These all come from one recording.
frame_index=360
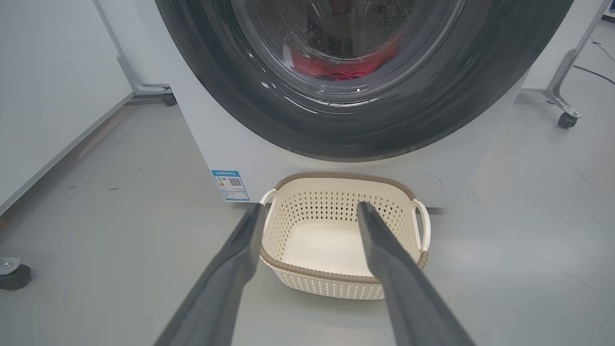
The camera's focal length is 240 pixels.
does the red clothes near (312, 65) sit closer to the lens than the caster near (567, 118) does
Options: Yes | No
Yes
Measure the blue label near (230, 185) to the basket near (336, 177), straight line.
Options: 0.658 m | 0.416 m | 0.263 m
0.263 m
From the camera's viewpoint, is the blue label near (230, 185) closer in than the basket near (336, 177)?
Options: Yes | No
No
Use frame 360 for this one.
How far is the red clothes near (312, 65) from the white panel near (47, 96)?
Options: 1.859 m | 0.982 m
0.982 m
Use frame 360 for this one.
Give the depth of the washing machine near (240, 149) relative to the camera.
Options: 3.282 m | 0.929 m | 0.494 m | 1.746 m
0.494 m
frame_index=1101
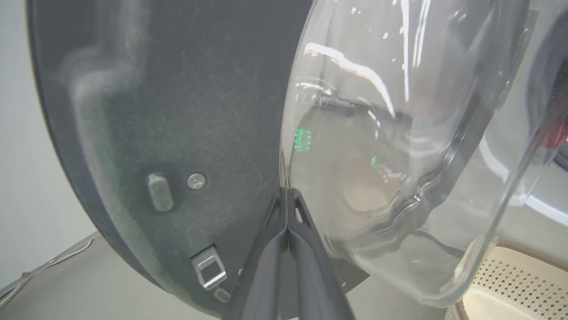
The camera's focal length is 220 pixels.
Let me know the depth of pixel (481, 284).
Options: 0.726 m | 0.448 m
0.448 m
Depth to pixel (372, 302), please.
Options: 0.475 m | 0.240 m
0.475 m
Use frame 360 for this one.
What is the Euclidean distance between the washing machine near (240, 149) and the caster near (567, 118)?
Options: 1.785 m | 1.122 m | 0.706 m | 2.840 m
1.122 m
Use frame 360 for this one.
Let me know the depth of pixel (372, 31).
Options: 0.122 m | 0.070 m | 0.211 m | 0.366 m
0.366 m
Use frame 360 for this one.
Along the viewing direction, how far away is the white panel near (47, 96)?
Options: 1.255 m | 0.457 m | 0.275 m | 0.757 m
0.757 m
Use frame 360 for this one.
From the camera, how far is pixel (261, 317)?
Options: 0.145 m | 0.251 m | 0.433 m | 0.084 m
0.433 m
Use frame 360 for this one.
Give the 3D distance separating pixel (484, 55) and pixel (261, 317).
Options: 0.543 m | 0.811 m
0.543 m
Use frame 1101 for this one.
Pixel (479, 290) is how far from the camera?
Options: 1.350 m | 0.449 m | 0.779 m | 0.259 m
0.449 m
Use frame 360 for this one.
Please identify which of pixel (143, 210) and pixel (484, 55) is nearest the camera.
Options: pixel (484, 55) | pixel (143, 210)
pixel (484, 55)
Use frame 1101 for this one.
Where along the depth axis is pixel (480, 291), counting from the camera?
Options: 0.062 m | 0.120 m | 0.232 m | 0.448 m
0.448 m
